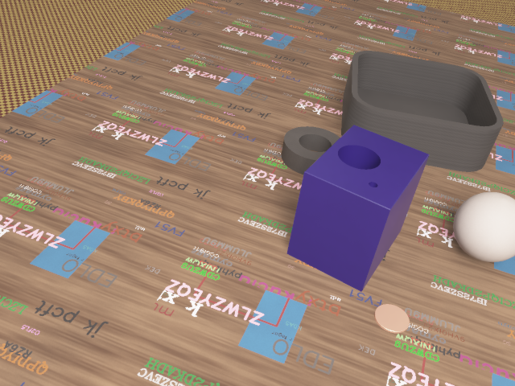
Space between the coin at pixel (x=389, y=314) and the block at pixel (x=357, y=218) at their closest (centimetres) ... 1.7
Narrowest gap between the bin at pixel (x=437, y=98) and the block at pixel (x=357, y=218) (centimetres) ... 9.5
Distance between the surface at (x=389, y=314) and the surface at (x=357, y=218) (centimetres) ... 7.5
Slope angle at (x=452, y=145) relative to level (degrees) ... 90
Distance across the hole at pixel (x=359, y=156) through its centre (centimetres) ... 3.2
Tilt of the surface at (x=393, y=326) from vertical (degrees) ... 89
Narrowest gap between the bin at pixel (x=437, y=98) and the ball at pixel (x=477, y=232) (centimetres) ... 9.6
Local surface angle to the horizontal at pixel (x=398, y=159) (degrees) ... 0
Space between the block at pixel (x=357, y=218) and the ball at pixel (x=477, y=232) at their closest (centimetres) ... 3.7
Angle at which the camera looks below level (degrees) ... 37
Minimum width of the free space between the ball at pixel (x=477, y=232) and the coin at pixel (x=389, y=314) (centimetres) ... 8.3
